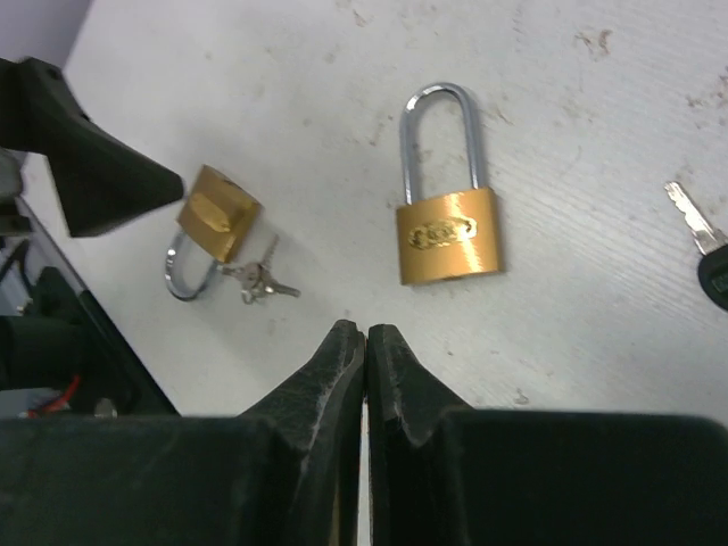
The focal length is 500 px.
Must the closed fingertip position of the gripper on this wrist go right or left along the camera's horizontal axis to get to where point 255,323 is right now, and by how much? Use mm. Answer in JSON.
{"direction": "left", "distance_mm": 77}

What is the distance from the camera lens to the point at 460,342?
26.8 centimetres

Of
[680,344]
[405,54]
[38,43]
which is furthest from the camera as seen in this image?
[38,43]

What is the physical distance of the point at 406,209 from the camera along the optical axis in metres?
0.279

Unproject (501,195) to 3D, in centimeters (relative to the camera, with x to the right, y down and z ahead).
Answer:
(7.4, -4.2, 26.5)

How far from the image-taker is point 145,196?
256 mm

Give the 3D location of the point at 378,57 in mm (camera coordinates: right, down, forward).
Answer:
(10, -140, 319)

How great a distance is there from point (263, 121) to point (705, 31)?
0.905 ft

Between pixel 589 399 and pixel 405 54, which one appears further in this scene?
pixel 405 54

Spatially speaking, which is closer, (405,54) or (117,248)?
(405,54)

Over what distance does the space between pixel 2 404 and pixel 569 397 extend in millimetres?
560

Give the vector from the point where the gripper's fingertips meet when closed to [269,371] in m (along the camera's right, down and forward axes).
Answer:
(-0.065, 0.049, 0.190)

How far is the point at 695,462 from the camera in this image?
0.032 metres

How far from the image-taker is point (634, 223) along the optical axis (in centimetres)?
22.8

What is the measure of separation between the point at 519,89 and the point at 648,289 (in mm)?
125

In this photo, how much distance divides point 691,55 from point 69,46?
0.621 metres

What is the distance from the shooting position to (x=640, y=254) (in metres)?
0.225

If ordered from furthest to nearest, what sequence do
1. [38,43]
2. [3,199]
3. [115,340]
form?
[38,43] > [115,340] > [3,199]

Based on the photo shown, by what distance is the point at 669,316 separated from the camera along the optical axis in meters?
0.216

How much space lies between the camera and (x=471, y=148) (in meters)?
0.268

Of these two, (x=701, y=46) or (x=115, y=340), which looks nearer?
(x=701, y=46)

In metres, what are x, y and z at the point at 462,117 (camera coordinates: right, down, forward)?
(0.057, -0.089, 0.283)

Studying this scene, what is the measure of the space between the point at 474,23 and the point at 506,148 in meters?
0.081

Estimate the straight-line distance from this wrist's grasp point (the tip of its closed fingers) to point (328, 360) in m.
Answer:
0.042

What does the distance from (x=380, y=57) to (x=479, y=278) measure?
160mm

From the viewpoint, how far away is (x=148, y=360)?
0.412m

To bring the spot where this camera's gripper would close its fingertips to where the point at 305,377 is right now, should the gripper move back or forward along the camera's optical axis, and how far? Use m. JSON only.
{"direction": "back", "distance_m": 0.051}
